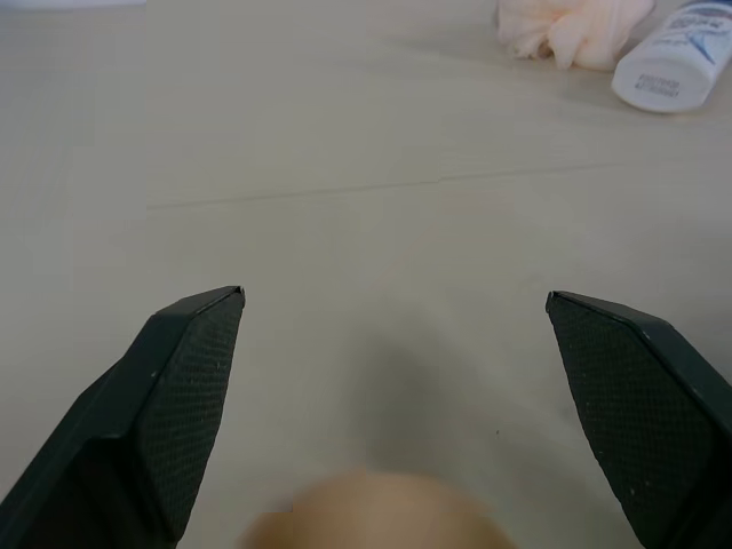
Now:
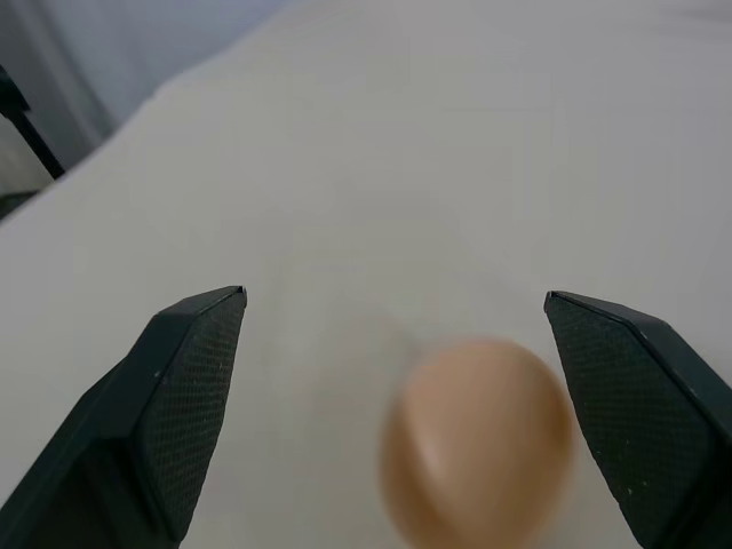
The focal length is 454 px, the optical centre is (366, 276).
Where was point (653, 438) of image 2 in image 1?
on the gripper
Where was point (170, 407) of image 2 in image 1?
on the gripper
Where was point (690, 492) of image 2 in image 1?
on the gripper
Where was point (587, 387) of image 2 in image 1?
on the gripper
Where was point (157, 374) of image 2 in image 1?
on the gripper
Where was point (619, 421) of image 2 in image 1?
on the gripper
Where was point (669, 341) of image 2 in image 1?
on the gripper
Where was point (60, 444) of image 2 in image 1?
on the gripper
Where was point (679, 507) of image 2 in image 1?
on the gripper
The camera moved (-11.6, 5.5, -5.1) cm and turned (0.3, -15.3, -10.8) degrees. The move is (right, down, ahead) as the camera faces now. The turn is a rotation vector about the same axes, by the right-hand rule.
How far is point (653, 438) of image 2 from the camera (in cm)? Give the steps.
Same point in image 1: it moves with the camera, so can't triangulate
Depth ≈ 6.7 cm
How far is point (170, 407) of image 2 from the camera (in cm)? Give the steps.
Same point in image 1: it moves with the camera, so can't triangulate
Depth ≈ 6.4 cm
